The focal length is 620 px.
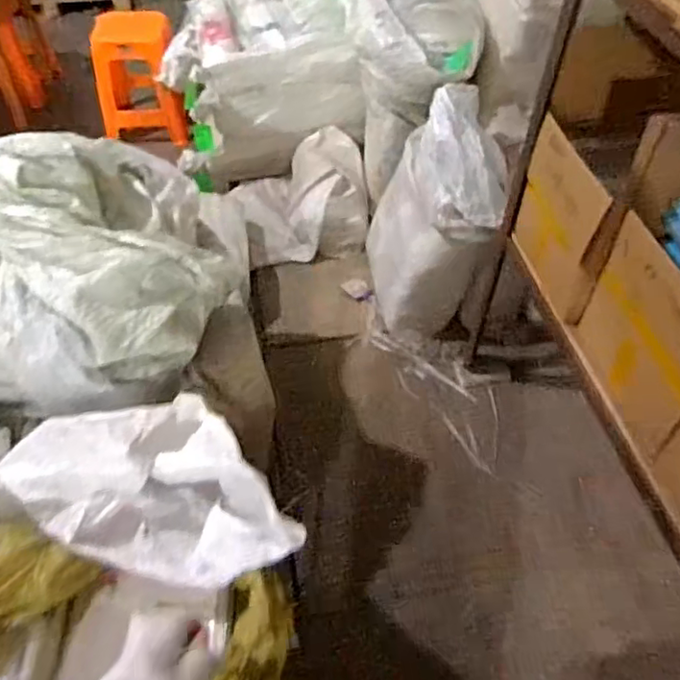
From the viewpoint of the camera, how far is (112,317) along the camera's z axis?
1107 millimetres

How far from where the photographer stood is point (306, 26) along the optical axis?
2147mm

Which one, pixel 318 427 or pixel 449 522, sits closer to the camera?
pixel 449 522

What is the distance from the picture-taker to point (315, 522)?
1476 millimetres

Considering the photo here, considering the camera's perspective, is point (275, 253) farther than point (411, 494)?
Yes

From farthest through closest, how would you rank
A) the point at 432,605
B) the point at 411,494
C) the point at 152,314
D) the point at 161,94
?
the point at 161,94 > the point at 411,494 > the point at 432,605 > the point at 152,314

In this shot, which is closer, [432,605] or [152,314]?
[152,314]

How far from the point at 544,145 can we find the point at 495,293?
52.7 centimetres

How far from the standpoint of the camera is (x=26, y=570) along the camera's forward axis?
0.858 meters

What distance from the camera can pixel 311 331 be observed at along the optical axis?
2.012m

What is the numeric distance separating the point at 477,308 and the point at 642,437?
0.741 m

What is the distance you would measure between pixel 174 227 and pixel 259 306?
600 millimetres

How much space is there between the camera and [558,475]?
149.5 cm

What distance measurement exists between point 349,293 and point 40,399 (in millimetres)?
1049

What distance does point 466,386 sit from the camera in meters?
1.780

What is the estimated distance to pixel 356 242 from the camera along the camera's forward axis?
6.868 ft

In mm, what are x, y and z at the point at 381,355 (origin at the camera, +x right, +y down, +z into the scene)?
(128, 49, 1891)

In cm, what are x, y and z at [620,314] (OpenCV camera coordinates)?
(48.1, -4.4, 105.6)

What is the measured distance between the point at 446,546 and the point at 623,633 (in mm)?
397

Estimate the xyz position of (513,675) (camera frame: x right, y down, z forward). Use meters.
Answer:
(0.357, 0.691, 1.270)

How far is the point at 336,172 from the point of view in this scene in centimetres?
201.8

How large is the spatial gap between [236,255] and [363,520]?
871 millimetres

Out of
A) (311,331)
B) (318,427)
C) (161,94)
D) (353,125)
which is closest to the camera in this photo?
(318,427)
